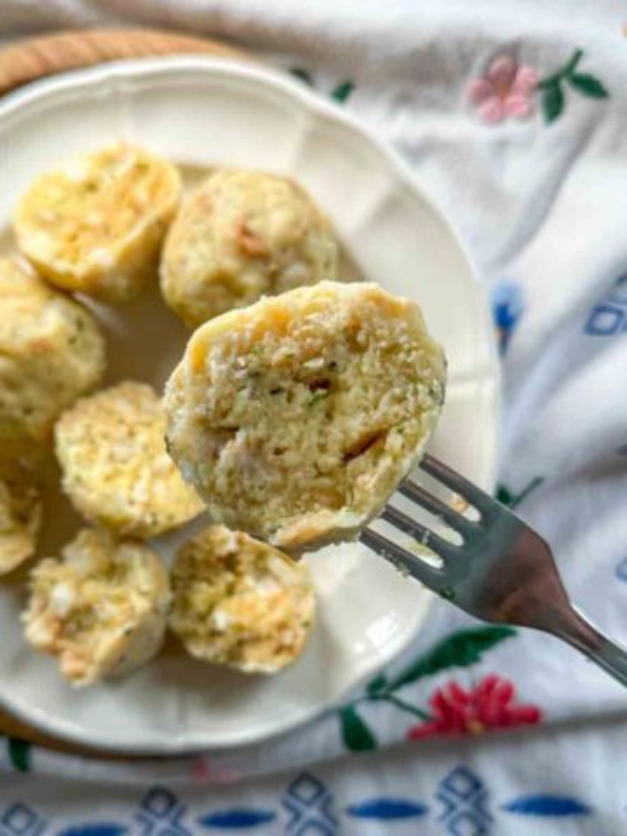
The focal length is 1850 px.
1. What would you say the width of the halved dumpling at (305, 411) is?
5.9 cm
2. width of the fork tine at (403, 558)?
0.3 cm
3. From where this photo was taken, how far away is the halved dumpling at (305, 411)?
39.5 cm
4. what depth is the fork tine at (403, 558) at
43.9 cm
